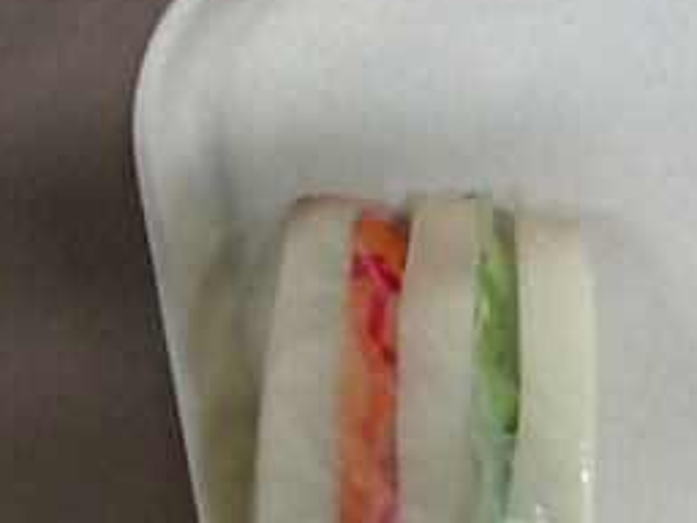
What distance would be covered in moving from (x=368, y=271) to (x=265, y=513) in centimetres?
3.9

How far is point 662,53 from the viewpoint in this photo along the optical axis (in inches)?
7.26

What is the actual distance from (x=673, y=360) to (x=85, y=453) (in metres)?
0.11

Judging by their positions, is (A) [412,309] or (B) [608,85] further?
(B) [608,85]

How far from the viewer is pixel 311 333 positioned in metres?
0.16

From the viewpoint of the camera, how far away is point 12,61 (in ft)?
0.63

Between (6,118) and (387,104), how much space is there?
0.212ft

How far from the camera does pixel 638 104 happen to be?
0.611ft

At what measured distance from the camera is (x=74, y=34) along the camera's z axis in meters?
0.19

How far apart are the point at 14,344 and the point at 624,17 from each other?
0.404ft

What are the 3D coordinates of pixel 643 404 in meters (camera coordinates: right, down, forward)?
(0.057, 0.027, 0.196)

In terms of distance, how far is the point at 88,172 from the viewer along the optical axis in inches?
7.66

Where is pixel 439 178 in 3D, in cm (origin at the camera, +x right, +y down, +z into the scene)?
(1.7, -1.4, 19.0)

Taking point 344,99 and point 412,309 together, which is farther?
point 344,99

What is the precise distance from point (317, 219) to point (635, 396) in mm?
71

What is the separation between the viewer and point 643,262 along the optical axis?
0.628ft

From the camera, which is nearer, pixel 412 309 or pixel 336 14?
pixel 412 309

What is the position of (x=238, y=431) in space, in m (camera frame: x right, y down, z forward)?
(-0.020, 0.032, 0.198)

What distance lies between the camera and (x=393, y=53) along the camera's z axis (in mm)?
186

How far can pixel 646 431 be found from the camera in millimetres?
197
